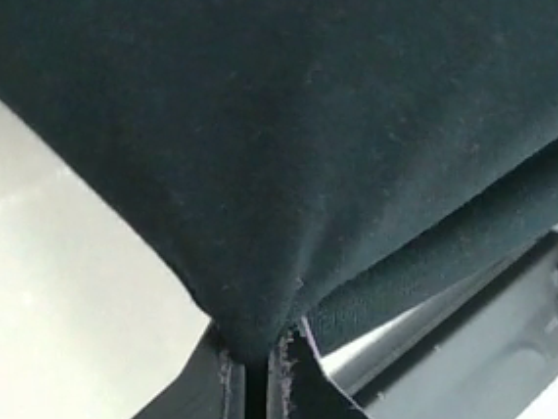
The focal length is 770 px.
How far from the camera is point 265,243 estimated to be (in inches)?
5.90

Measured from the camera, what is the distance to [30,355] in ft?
1.030

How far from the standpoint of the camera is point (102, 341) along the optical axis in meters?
0.335

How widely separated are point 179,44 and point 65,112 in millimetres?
34

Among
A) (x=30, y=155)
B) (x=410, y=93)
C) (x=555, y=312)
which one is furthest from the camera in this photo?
(x=555, y=312)

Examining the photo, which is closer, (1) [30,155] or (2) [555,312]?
(1) [30,155]

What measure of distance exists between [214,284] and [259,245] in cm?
1.7

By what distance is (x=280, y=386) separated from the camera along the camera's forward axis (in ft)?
0.337

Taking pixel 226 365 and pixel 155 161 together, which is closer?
pixel 226 365

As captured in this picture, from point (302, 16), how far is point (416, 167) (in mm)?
55

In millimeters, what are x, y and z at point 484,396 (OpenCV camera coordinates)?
(146, 133, 544)

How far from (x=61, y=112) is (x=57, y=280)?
0.144 metres

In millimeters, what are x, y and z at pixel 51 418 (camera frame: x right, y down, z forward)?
(-100, 91, 328)

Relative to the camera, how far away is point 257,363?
0.115m

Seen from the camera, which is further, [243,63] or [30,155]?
[30,155]

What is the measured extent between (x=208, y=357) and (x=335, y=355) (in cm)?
33.7

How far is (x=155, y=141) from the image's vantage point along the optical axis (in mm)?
175

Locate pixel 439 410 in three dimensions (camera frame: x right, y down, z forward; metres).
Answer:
(0.107, 0.135, 0.512)

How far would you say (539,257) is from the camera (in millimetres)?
548

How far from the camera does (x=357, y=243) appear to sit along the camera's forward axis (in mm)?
164

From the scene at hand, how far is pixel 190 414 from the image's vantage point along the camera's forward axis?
92mm

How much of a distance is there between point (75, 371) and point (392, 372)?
21.9 cm

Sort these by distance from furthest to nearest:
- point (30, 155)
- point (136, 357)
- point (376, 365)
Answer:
1. point (376, 365)
2. point (136, 357)
3. point (30, 155)
